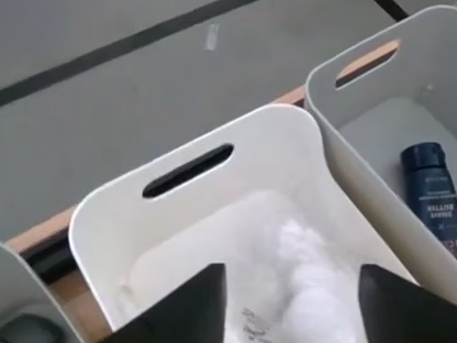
[request] If you stood in front of the camera facing into its lens, which hand would be on the side of the round dark cap @ (423, 157): right or left?
1. left
2. right
[reply] 1.
[request] For someone behind the camera facing the same way, is the round dark cap @ (423, 157) on their right-hand side?
1. yes
2. no
[reply] 1.
